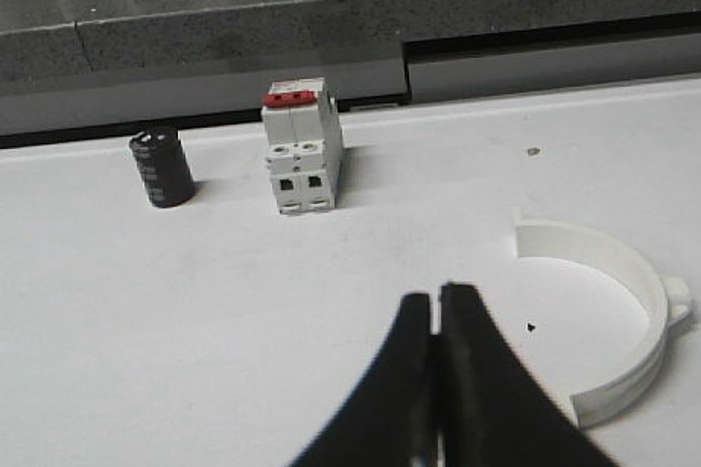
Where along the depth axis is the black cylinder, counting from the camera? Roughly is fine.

Around 48 cm

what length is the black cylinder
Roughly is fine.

Around 5 cm

